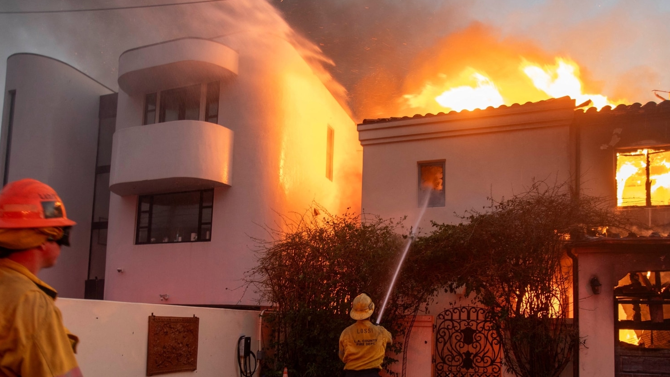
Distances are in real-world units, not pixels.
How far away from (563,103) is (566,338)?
562cm

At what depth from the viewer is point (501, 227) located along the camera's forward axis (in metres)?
12.0

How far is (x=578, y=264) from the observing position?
37.8 ft

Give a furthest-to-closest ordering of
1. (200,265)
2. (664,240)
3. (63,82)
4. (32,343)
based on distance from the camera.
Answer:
(63,82) > (200,265) > (664,240) > (32,343)

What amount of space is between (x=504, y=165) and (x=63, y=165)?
13.3m

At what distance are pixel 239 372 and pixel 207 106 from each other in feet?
27.2

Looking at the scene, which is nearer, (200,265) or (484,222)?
(484,222)

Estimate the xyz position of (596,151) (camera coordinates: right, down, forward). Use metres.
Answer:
(5.78, -0.83, 14.47)

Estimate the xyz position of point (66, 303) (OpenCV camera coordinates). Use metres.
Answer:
(-3.35, 1.43, 8.09)

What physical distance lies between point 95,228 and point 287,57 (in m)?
8.44

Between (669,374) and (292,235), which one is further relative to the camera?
(292,235)

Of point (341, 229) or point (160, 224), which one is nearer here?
point (341, 229)

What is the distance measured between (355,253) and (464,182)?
4.24m

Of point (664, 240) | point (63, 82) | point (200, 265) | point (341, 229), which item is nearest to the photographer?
point (664, 240)

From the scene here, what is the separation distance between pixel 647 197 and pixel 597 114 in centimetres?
208

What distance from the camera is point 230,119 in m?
17.7

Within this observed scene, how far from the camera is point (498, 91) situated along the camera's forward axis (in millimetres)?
18479

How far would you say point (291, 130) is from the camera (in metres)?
18.1

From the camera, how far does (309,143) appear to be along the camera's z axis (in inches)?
749

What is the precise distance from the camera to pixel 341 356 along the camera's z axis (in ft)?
28.9

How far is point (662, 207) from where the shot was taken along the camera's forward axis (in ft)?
45.3

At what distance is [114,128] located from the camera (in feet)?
69.7

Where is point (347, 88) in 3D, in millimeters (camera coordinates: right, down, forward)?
(431, -3365, 21939)
